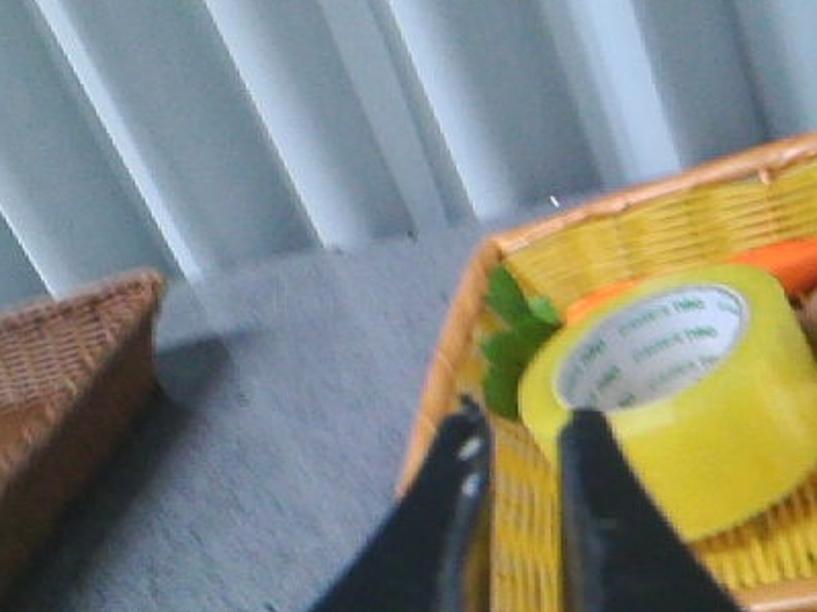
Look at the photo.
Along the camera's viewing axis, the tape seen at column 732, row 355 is 35.7 cm out.
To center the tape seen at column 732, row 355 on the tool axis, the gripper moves 8.1 cm to the right and 10.3 cm down.
